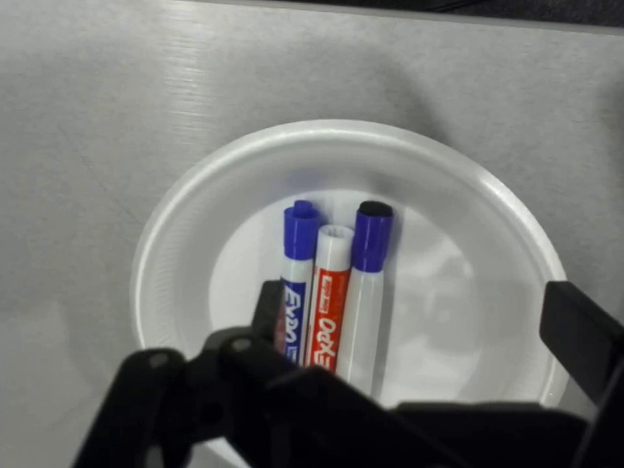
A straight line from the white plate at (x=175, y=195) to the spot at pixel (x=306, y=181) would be 0.064 m long.
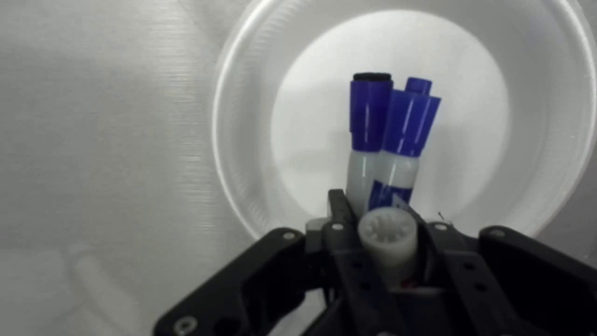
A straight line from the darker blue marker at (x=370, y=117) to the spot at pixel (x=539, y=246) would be 0.073 m long.
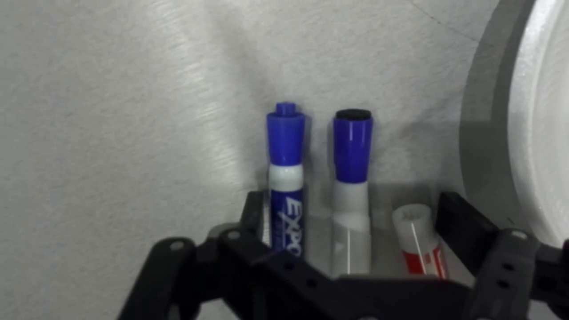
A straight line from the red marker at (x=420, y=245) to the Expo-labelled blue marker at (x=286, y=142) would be 0.079 m long.
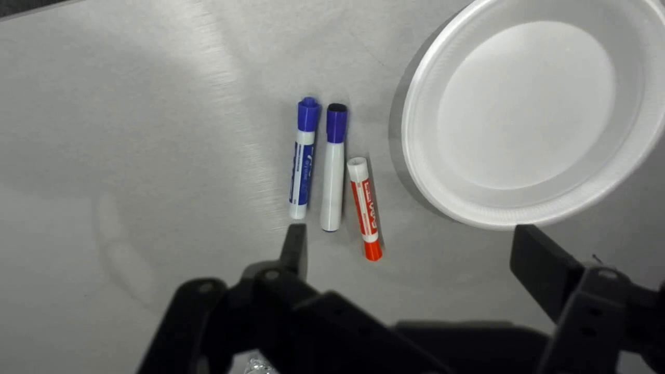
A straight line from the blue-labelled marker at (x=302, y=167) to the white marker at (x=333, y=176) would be 0.033 m long.
